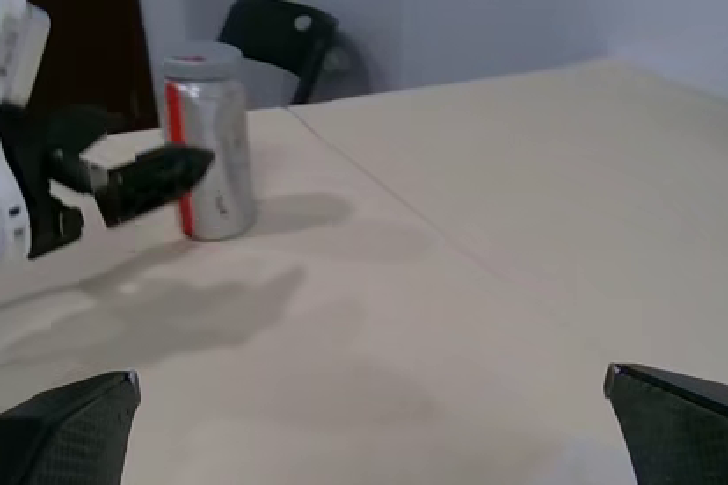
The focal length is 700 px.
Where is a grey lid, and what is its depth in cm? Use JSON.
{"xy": [197, 60], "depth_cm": 40.1}
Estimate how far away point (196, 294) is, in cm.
39.7
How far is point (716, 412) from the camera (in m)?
0.077
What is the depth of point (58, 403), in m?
0.083
